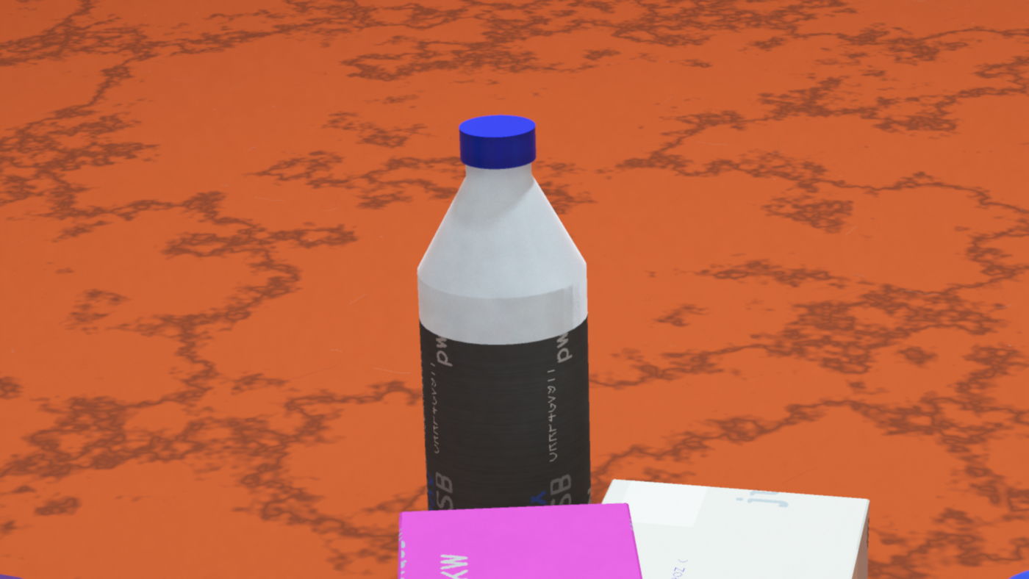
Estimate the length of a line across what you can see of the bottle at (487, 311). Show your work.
Real span ≈ 6.7 cm
Opposite edges: (418, 314), (587, 308)
Span in the image = √((587 − 418)² + (314 − 308)²) = 169 px
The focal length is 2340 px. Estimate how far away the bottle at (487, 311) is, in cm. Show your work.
Distance from the camera = focal length × real span ÷ span in the image = 2340 × 6.7 ÷ 169 = 92.8 cm
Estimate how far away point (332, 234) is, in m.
1.394
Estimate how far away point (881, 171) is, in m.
1.477
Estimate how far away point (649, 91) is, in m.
1.664
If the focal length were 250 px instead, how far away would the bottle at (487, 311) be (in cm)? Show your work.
Distance from the camera = focal length × real span ÷ span in the image = 250 × 6.7 ÷ 169 = 9.9 cm
